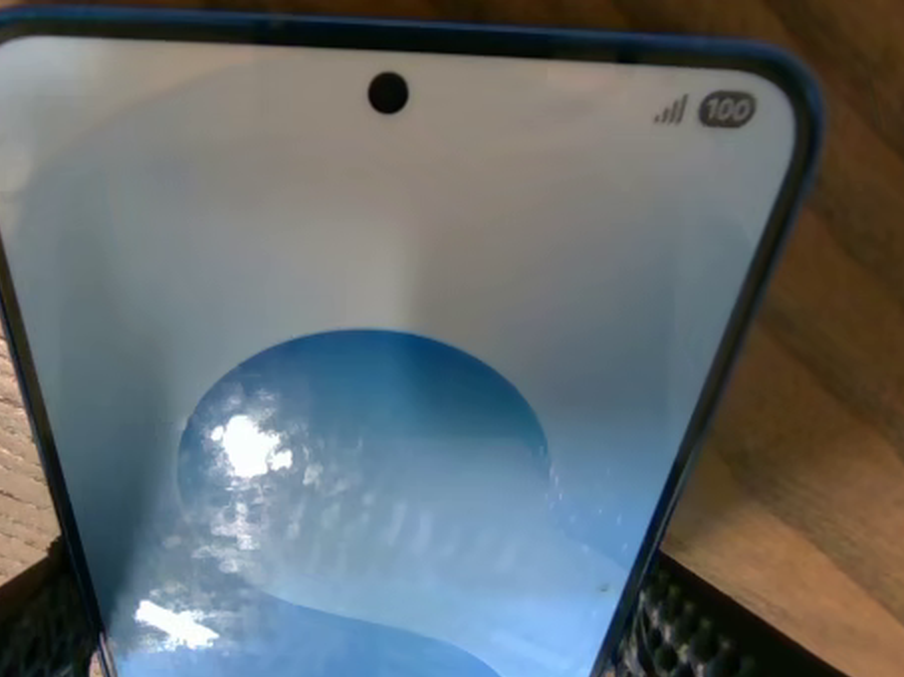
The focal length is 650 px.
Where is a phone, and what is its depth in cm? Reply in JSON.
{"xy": [381, 245], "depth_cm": 6.6}
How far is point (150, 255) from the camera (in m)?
0.066
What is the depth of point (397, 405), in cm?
7.5
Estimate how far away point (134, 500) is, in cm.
8.1
